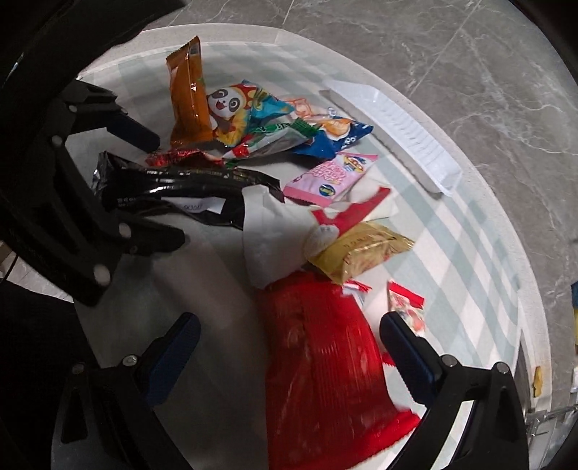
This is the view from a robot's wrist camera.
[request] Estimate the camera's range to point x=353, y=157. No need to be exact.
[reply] The distance between the lens and point x=353, y=157 is 19 centimetres.
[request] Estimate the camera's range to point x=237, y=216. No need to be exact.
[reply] The distance between the lens and point x=237, y=216 is 13 centimetres.
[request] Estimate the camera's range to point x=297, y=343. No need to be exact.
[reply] The distance between the lens and point x=297, y=343 is 9 centimetres.
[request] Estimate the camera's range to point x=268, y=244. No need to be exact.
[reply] The distance between the lens and point x=268, y=244 is 11 centimetres.
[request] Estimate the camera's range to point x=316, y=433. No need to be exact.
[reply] The distance between the lens and point x=316, y=433 is 6 centimetres.
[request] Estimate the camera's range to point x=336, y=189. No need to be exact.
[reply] The distance between the lens and point x=336, y=189 is 15 centimetres.
